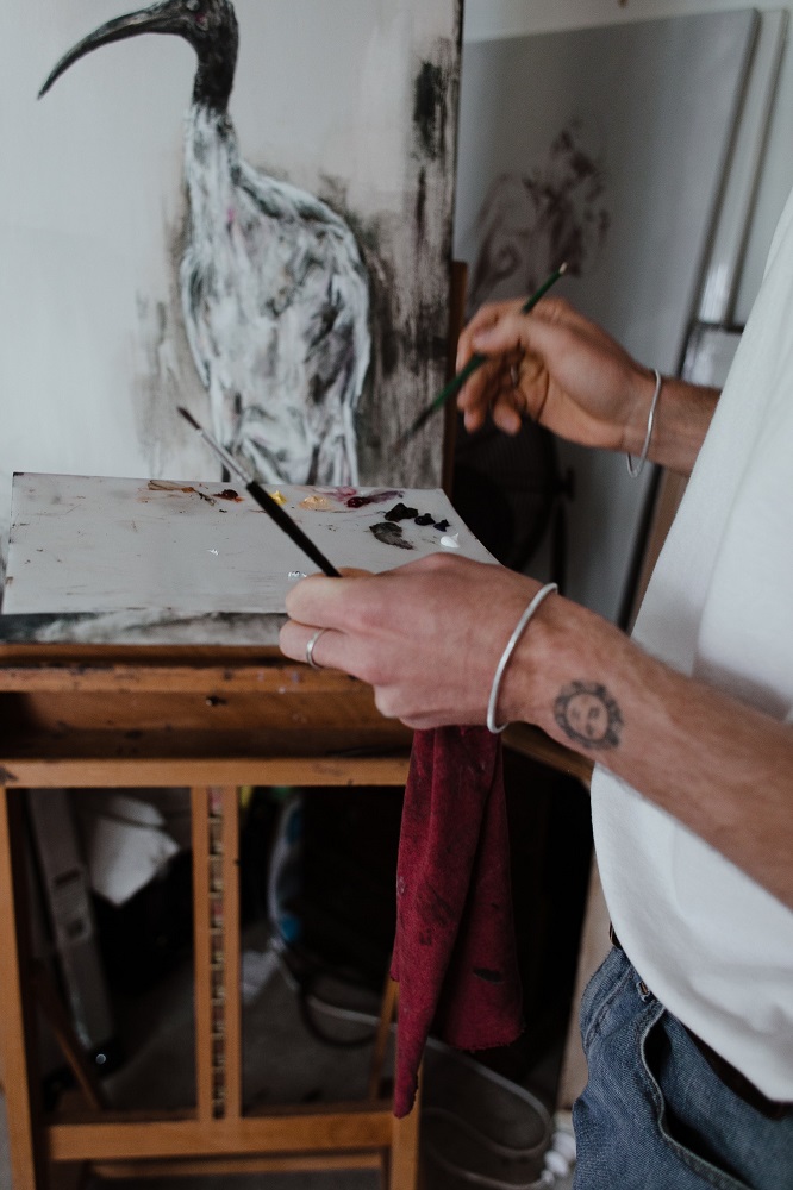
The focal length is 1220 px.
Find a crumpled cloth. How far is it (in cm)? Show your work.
Pixel: (455, 902)
Edges: (405, 1113), (459, 727)
Apparent span = √((459 - 405)² + (1113 - 727)²) = 390 px
Actual span ≈ 25.1 cm
Depth = focal length × actual span / apparent span = 1220 × 25.1 / 390 = 78.5 cm
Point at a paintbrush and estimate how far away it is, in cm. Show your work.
Pixel: (472, 364)
Edges: (398, 445), (564, 264)
Apparent span = √((564 - 398)² + (445 - 264)²) = 246 px
Actual span ≈ 17.0 cm
Depth = focal length × actual span / apparent span = 1220 × 17.0 / 246 = 84.3 cm
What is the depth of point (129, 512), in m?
0.80
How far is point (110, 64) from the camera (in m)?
0.93
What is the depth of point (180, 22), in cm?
93.0
